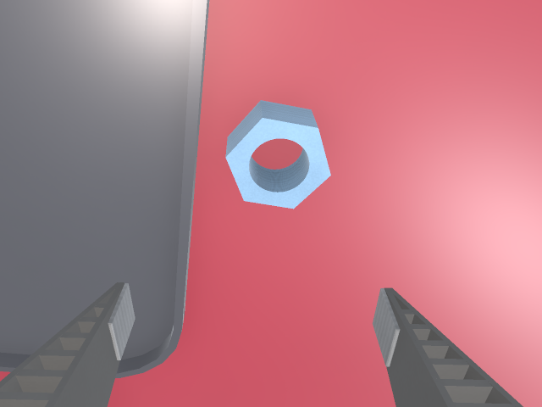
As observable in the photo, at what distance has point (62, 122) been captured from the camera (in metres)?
0.168

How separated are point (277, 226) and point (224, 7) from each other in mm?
105

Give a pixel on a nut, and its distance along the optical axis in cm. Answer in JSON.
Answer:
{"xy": [285, 179], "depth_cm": 18.1}

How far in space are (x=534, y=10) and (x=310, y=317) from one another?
18.4 centimetres

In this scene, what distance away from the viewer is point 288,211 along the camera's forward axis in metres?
0.203

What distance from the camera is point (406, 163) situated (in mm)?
192

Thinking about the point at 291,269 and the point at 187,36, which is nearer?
the point at 187,36

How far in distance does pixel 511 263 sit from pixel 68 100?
23.9 cm

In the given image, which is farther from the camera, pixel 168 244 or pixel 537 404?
pixel 537 404

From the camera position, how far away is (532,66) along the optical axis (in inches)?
6.71

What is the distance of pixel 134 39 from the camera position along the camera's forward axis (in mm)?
152

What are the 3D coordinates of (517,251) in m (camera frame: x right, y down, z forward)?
(0.133, 0.026, 0.226)

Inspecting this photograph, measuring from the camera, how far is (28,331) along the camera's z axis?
238mm

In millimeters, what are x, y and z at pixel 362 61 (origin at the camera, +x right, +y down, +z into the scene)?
(36, -57, 165)

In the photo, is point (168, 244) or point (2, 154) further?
point (168, 244)

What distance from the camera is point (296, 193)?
174 mm

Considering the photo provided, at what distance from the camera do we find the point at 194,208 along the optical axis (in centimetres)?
19.9

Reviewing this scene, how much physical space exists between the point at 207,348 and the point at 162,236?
0.095 meters
